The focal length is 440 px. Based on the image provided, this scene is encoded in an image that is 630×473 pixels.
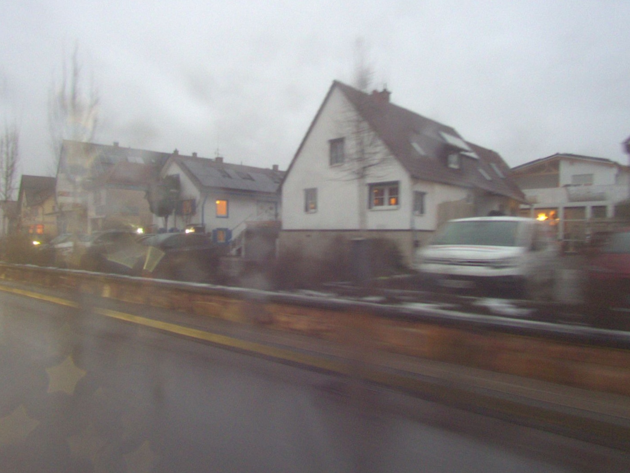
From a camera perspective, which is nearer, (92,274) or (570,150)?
(92,274)

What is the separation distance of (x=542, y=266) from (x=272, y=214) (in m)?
34.5

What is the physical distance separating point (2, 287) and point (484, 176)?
26.6m

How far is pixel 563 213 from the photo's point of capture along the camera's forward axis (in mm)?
34243

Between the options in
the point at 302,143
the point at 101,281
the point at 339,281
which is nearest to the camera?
the point at 339,281

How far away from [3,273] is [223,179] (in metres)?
23.3

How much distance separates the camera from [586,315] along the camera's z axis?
4855 mm

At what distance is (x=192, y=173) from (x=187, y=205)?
2527 millimetres

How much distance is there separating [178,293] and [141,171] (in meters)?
44.1

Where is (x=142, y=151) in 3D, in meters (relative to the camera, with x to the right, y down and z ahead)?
(-23.52, -11.26, 59.07)

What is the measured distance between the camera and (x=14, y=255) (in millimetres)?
15427

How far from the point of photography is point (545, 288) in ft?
16.6

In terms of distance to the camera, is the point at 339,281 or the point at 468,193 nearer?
the point at 339,281

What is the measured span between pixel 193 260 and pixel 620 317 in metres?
7.06

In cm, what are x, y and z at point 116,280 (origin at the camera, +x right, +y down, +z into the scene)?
(-410, 89, 892)

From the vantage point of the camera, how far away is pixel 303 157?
25091mm

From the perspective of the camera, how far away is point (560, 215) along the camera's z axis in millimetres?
34356

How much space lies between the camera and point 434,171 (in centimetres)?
2291

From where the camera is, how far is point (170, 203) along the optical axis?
3387cm

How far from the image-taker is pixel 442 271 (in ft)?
24.4

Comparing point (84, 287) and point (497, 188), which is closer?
point (84, 287)

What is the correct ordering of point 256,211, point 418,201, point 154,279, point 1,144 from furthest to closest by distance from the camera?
1. point 256,211
2. point 418,201
3. point 1,144
4. point 154,279

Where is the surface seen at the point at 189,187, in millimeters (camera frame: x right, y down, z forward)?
(-9902, -3768, 34439)
